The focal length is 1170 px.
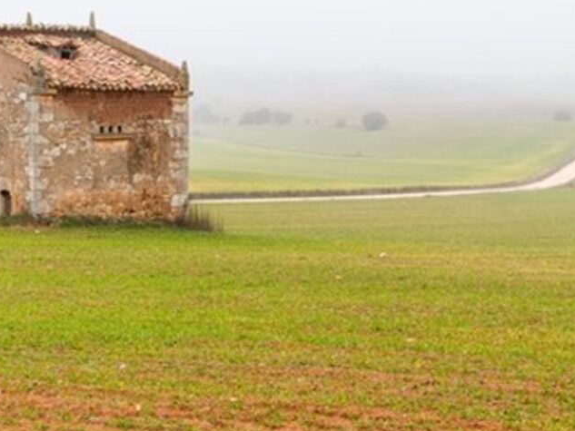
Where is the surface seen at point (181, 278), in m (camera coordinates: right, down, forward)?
(-2.04, 1.20, 22.71)

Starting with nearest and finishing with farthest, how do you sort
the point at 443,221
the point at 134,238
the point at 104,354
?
the point at 104,354
the point at 134,238
the point at 443,221

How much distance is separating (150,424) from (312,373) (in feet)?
9.97

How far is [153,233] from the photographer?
104 ft

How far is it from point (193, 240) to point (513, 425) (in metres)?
19.0

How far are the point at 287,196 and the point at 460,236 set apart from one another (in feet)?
87.3

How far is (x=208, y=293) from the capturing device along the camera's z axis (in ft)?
68.4

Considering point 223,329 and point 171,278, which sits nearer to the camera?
point 223,329

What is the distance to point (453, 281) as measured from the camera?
22710 millimetres

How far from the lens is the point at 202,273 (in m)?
23.3

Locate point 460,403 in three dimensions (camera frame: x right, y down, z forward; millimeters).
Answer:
(1948, 2111, 13118)

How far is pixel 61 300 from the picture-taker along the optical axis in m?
19.5

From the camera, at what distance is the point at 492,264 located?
26614 millimetres

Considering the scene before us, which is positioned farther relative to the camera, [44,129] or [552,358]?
[44,129]

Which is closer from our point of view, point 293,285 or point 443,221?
point 293,285

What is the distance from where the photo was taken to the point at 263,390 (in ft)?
44.4

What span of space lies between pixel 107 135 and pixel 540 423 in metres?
21.7

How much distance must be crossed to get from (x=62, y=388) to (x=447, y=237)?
32.3m

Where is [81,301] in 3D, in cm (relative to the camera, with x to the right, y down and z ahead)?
(-338, 141, 1950)

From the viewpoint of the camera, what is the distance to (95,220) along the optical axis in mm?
32054

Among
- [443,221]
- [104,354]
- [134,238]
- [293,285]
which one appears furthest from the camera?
[443,221]

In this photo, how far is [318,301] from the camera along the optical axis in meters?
20.1

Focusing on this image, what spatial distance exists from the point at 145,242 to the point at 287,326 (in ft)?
40.0
